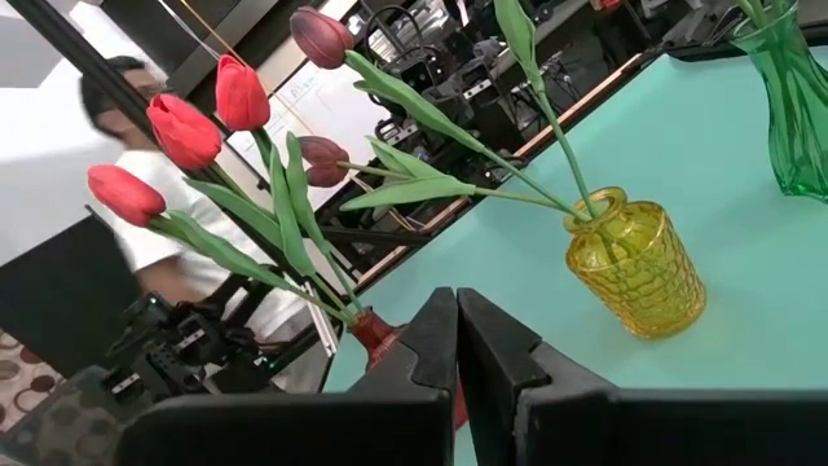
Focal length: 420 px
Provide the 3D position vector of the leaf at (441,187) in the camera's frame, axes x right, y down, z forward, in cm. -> (1.5, -3.4, 31.7)
